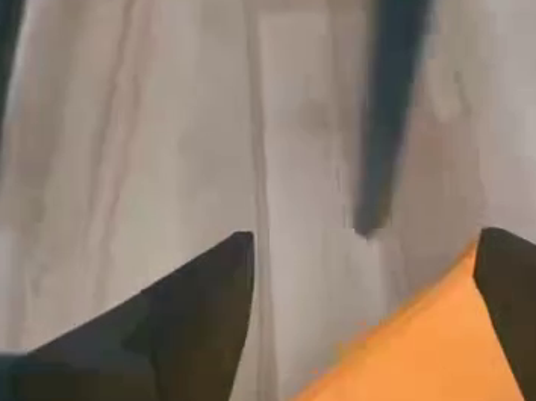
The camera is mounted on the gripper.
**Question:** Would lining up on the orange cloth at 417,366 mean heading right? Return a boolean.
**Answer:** true

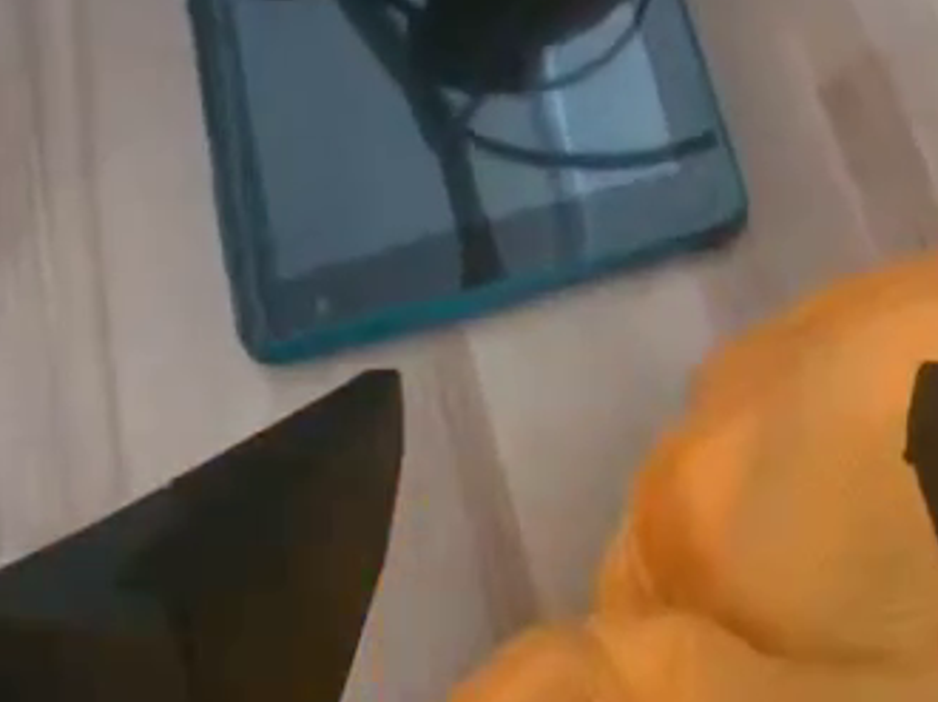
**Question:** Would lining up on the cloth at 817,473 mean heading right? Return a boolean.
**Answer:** true

